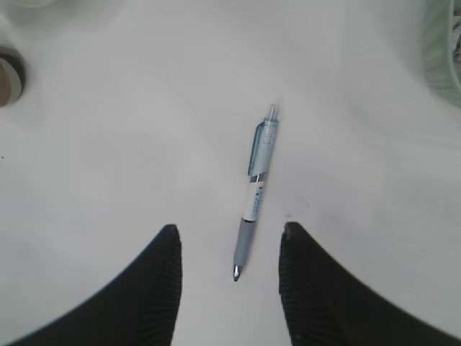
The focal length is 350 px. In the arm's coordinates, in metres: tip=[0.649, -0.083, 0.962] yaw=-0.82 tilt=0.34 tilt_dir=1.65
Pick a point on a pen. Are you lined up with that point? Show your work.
Pen: pixel (266, 130)
Going straight down, the gripper lands at: (280, 145)
Gap right in the picture ≈ -0.012 m
Gap up in the picture ≈ 0.012 m
Picture right, in the arm's axes = (cos(yaw), sin(yaw)) = (cos(-0.82), sin(-0.82)) = (0.682, -0.731)
Picture up, in the arm's axes = (-sin(yaw), cos(yaw)) = (0.731, 0.682)
Move = gap right × picture right + gap up × picture up = -0.012 × (0.682, -0.731) + 0.012 × (0.731, 0.682) = (0.001, 0.017) m
Target = tip + move = (0.649, -0.083) + (0.001, 0.017) = (0.650, -0.066) m
Length of the move = √(0.001² + 0.017²) = 0.017 m
Lined up (within 0.02 m)? 0.017 < 0.02, so yes
